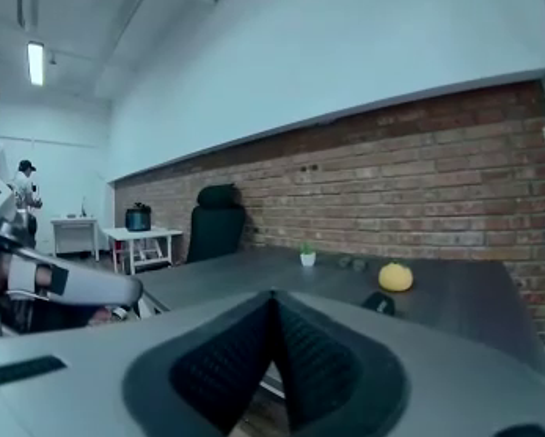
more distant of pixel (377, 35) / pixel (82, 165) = pixel (82, 165)
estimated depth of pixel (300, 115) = 107.1 cm
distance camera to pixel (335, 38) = 88.7 cm
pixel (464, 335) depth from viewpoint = 38.5 cm
